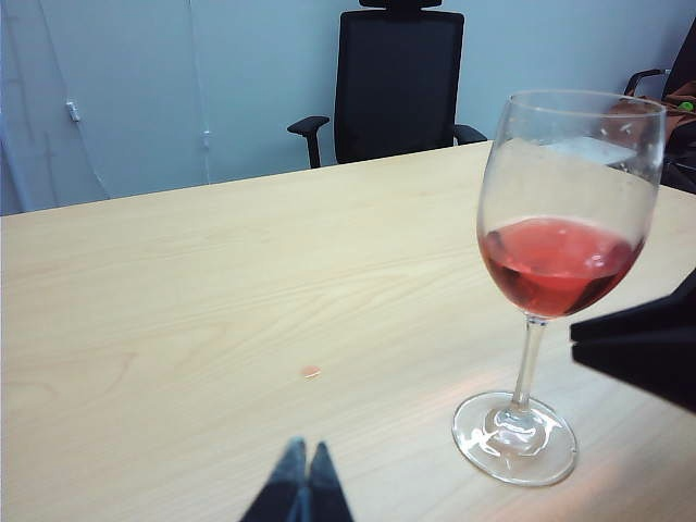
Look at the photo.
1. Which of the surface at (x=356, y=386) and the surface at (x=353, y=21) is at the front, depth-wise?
the surface at (x=356, y=386)
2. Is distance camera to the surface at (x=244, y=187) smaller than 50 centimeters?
nope
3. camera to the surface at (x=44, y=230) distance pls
around 58.0 centimeters
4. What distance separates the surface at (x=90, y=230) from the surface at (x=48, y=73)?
around 123.8 centimeters
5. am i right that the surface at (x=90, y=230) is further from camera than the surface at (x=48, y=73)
nope
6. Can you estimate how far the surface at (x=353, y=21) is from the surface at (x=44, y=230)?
around 151.6 centimeters
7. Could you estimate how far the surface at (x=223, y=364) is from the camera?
around 36.6 centimeters
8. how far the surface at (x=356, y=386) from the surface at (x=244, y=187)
around 45.3 centimeters
